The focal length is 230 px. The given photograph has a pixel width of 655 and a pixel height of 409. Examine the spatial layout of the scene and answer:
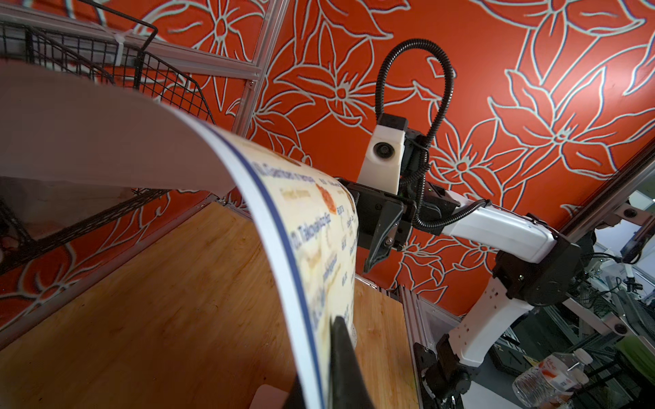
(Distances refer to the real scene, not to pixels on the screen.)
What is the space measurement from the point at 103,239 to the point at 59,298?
102 millimetres

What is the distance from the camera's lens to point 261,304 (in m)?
0.541

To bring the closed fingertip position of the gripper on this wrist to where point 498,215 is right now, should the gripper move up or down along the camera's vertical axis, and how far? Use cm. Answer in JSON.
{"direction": "up", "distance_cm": 2.3}

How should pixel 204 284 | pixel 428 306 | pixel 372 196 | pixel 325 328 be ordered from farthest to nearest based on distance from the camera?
pixel 428 306, pixel 204 284, pixel 372 196, pixel 325 328

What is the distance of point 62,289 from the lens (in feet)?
1.305

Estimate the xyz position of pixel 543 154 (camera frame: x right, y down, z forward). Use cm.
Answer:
(58.9, -11.3, 63.5)

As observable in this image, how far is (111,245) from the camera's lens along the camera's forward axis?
45.7 centimetres

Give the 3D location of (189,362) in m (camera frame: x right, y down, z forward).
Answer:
(-0.244, 0.265, 0.394)

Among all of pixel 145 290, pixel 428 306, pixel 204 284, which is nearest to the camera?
pixel 145 290

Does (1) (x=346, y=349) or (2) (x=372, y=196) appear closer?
(1) (x=346, y=349)

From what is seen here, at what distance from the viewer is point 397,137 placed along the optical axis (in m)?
0.232

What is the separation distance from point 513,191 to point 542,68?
30.6cm

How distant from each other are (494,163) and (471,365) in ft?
1.617

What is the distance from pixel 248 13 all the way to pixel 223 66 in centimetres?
13.7

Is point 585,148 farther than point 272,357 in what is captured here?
Yes

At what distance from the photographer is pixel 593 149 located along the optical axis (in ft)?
2.011

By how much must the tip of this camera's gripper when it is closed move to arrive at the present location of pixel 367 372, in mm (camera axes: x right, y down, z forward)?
(85, 331, 439)

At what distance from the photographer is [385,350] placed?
60.5 centimetres

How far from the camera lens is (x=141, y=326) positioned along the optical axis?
402 millimetres

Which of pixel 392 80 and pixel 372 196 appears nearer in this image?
pixel 372 196

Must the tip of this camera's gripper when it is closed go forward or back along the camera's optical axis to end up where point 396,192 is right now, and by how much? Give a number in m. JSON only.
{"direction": "forward", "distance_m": 0.180}

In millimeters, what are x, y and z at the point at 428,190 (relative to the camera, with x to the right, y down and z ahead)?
(155, -12, 367)

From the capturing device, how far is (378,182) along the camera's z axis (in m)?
0.275

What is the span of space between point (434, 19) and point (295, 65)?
14.47 inches

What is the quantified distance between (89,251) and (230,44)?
474 mm

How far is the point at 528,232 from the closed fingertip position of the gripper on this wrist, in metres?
0.434

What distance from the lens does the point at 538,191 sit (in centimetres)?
67.4
